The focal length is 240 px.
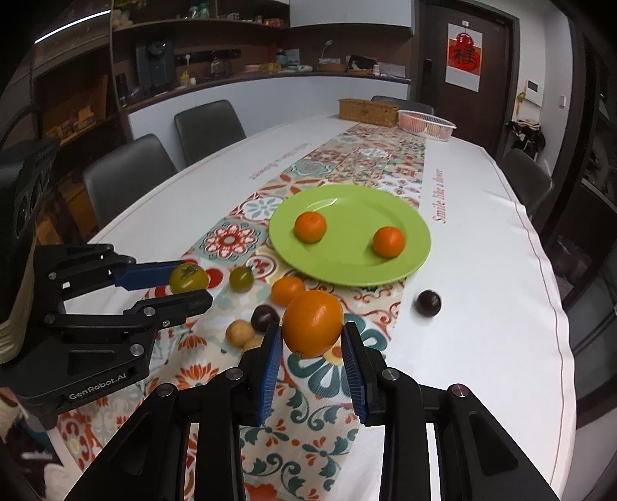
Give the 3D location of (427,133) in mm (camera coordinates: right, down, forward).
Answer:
(461, -532, 768)

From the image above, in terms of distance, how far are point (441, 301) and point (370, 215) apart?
0.590 feet

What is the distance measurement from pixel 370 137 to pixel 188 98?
3.003ft

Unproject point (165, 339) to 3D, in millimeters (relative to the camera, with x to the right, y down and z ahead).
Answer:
(-160, 80, 214)

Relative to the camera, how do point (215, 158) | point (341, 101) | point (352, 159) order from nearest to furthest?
1. point (352, 159)
2. point (215, 158)
3. point (341, 101)

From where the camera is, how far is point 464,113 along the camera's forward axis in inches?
60.87

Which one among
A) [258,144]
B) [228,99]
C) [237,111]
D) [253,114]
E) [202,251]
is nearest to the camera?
[202,251]

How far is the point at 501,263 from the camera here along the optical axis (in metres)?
0.286

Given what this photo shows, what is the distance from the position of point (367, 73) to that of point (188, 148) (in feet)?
5.085

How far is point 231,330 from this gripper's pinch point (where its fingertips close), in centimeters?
10.5

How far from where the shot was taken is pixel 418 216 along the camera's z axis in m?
0.326

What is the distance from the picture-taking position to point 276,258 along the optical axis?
29.7 cm

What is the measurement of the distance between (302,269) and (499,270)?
0.964 ft

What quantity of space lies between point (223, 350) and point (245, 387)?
15.3 centimetres

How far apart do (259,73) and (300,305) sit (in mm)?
2042

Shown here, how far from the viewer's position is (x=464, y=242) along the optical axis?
31.7 cm

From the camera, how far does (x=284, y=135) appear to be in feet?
2.349

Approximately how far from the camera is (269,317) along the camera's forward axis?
214mm

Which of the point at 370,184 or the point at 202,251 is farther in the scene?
the point at 370,184

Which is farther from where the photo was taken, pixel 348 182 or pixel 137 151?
pixel 137 151

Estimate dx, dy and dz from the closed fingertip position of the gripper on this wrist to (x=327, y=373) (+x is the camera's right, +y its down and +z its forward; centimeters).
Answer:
(1.2, 5.9, 6.5)

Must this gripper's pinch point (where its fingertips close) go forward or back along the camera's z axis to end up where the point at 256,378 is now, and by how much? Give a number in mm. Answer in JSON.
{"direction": "back", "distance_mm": 52}

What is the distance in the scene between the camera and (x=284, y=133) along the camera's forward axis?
2.423 ft

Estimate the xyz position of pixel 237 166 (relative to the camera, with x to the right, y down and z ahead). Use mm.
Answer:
(-185, -245, 533)

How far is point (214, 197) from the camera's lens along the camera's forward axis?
1.384 feet

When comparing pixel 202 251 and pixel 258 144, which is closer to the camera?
pixel 202 251

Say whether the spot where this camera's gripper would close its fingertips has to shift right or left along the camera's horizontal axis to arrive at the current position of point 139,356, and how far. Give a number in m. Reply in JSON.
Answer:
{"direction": "left", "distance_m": 0.076}
